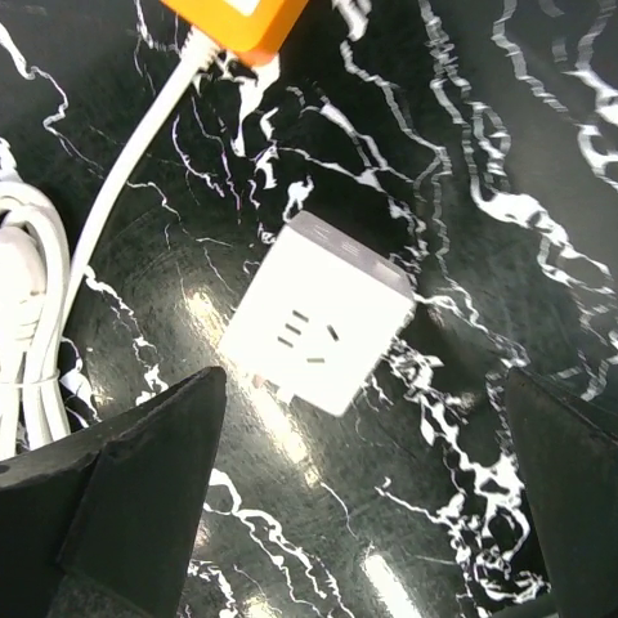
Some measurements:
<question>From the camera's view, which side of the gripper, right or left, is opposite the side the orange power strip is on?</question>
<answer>right</answer>
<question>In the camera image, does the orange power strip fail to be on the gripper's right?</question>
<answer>yes</answer>
